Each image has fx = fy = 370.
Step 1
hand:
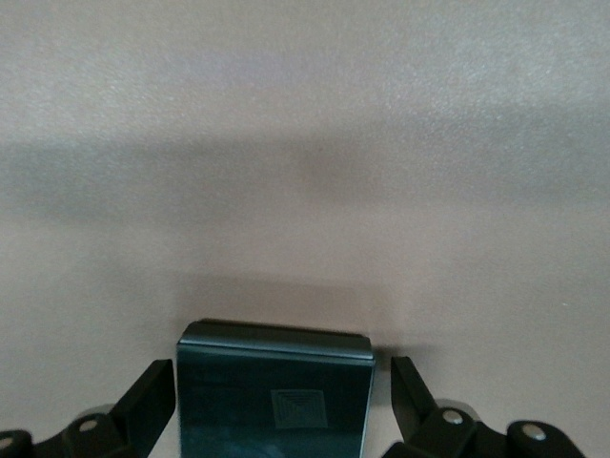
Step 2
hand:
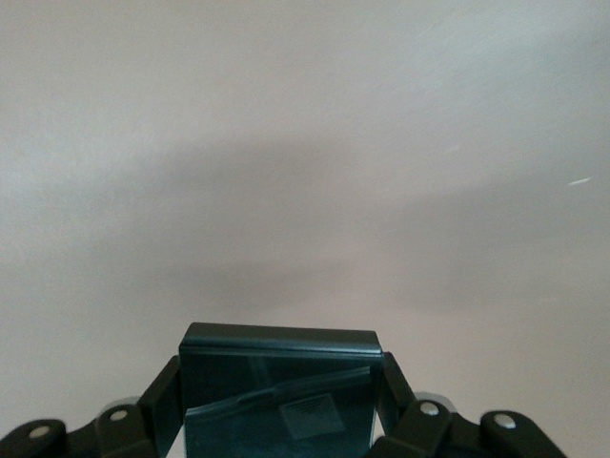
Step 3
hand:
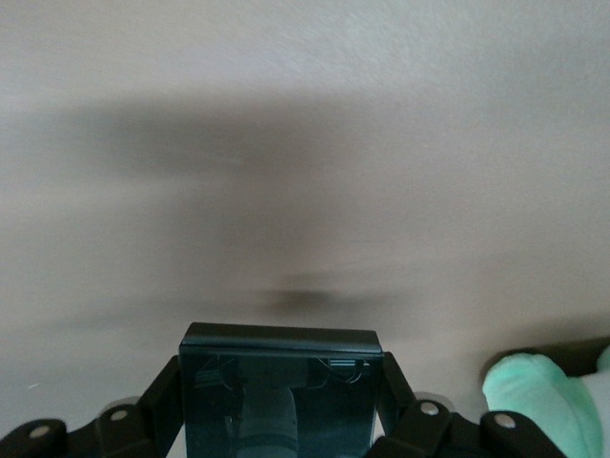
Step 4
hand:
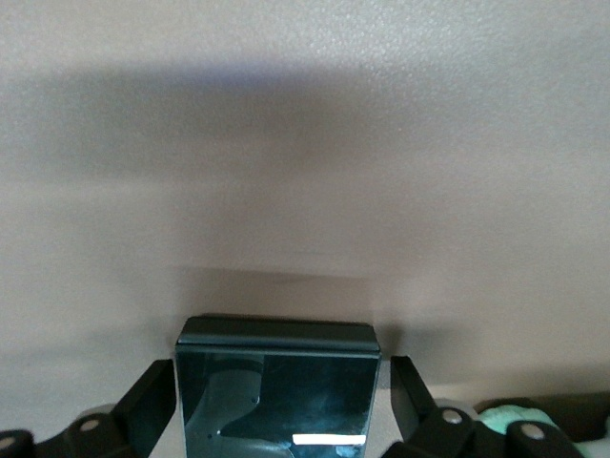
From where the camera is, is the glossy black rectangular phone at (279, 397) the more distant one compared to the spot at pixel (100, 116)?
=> yes
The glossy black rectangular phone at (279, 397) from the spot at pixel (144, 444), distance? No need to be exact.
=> 47 mm
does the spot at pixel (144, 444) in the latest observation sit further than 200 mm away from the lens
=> no
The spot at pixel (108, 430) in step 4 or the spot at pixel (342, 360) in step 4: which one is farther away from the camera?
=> the spot at pixel (342, 360) in step 4
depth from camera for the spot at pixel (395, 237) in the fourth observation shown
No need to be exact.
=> 126 mm
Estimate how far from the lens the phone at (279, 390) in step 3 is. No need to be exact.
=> 130 mm
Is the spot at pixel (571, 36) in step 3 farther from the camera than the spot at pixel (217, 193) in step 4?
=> yes
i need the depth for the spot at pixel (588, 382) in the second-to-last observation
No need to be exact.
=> 170 mm
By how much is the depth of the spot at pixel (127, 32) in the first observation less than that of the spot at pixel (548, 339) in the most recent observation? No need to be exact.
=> 23 mm
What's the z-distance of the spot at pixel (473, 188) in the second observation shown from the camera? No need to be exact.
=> 276 mm
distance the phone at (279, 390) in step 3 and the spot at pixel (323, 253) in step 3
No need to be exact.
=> 65 mm
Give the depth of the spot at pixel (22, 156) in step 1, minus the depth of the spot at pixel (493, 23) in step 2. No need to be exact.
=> -112 mm
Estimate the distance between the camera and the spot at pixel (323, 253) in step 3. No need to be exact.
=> 173 mm
